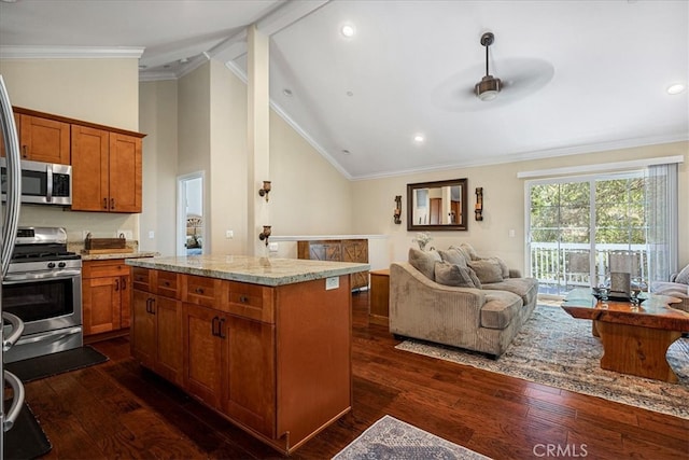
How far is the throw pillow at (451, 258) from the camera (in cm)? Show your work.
Opposite edges: (438, 252), (466, 260)
Physical size ≈ 37.3 cm
Size in the image = √((466 - 438)² + (260 - 252)²) = 29 px
Focal length ≈ 330 px
Distance from the camera = focal length × physical size / size in the image = 330 × 37.3 / 29 = 424.4 cm
